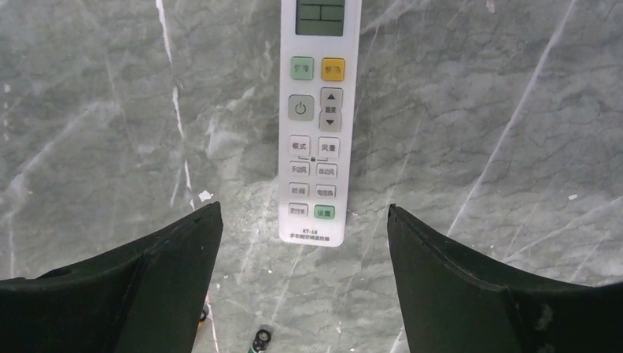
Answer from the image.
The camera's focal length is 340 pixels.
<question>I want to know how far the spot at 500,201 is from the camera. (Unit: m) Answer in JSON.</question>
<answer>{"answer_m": 0.182}</answer>
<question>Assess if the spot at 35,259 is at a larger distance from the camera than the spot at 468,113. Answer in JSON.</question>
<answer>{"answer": true}</answer>
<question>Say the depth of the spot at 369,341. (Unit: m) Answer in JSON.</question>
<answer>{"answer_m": 0.218}</answer>
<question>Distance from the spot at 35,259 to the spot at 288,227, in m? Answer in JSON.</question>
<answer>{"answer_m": 0.182}</answer>
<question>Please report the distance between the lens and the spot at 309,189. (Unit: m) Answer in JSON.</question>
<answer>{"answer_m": 0.171}</answer>
